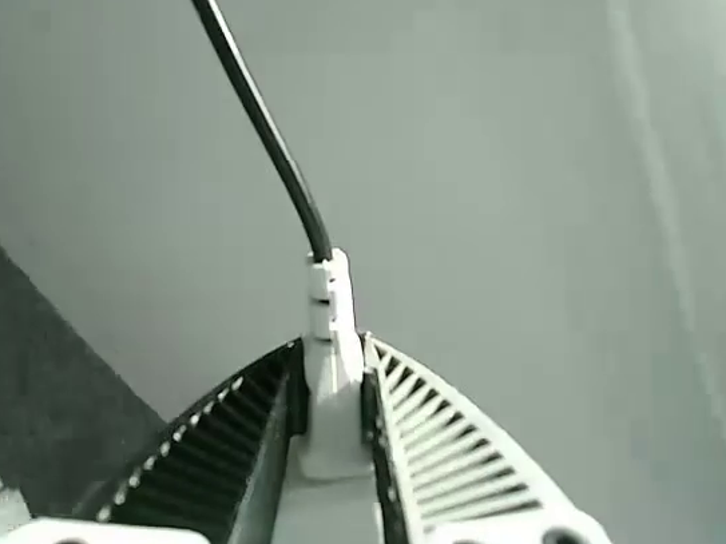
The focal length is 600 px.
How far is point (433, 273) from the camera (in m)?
0.334
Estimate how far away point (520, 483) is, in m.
0.087
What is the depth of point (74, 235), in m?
0.341
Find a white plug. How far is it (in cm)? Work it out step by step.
Location: (333, 453)
Edge pixels: (320, 263), (336, 478)
Apparent size = √((336 - 320)² + (478 - 263)²) = 216 px
Physical size ≈ 4.5 cm
Depth = focal length × physical size / apparent size = 600 × 4.5 / 216 = 12.5 cm
